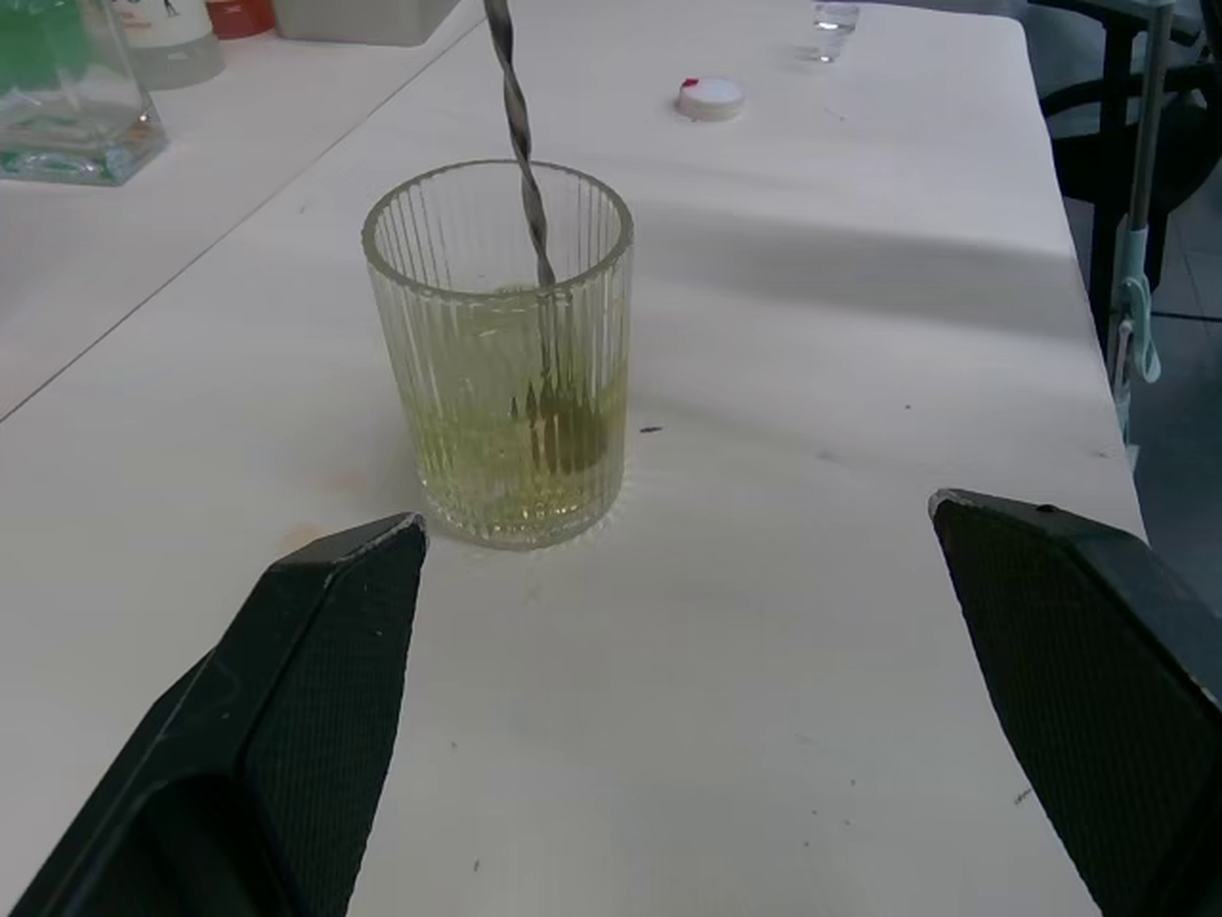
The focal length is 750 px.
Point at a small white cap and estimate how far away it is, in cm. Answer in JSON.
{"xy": [711, 94], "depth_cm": 44.8}
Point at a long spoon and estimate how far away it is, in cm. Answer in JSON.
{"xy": [529, 191], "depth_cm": 21.2}
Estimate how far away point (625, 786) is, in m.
0.190
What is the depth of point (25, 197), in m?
0.386
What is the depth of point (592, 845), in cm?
18.1
